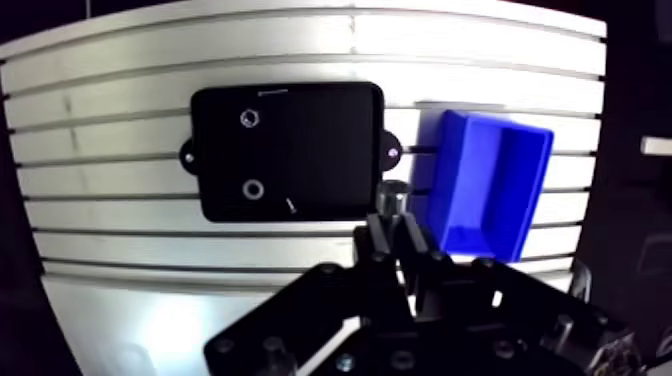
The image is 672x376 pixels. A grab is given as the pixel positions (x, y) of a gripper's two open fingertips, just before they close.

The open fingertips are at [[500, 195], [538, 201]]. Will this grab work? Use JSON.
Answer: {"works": true}

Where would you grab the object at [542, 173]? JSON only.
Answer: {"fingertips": [[419, 200], [467, 182]]}

